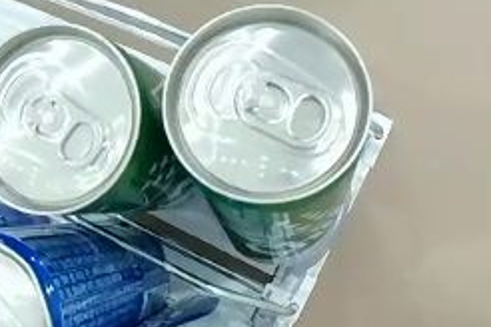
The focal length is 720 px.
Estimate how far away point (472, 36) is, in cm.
28.7
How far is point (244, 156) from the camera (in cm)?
17.1
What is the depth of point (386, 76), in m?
0.298
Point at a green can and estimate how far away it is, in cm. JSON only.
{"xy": [268, 96], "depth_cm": 17.0}
